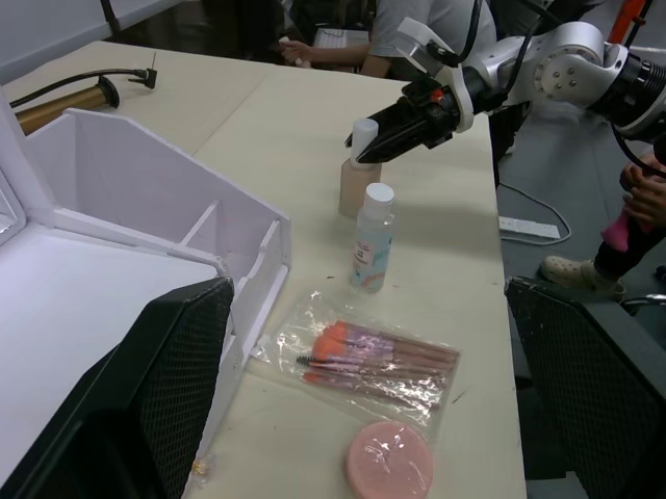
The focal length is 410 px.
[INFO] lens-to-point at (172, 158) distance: 32.2 cm
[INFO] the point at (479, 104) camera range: 37.7 cm
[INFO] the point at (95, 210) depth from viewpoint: 34.4 cm
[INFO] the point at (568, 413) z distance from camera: 7.5 cm
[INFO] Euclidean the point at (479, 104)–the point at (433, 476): 31.0 cm
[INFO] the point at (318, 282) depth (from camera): 37.6 cm
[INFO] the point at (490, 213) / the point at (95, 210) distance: 39.2 cm
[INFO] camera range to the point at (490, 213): 45.7 cm
